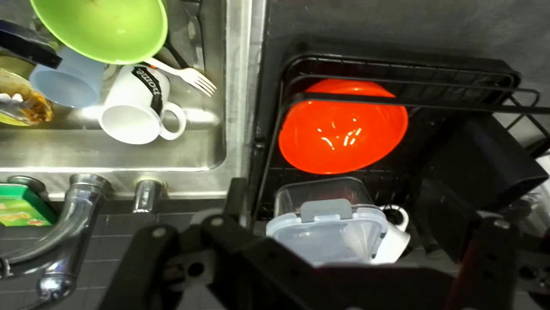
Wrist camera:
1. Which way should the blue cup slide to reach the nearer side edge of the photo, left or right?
left
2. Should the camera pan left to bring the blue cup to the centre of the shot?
yes
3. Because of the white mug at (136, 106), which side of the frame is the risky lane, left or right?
left
